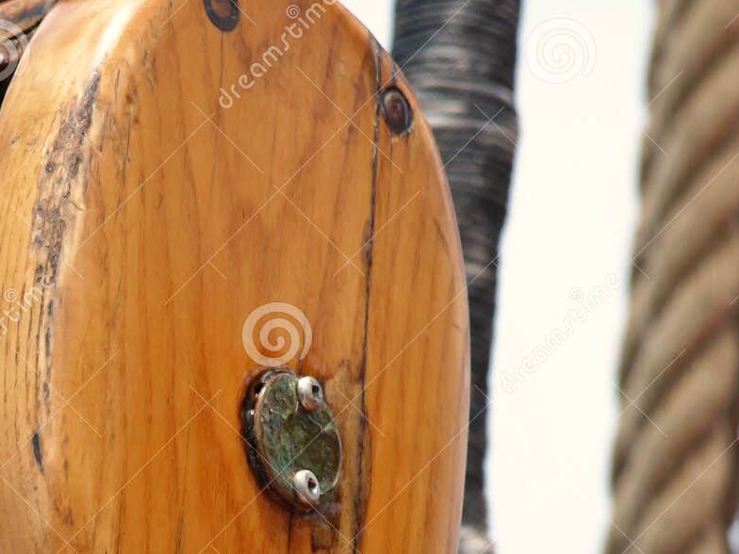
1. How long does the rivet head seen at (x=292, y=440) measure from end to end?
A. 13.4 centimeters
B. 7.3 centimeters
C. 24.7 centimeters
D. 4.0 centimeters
D. 4.0 centimeters
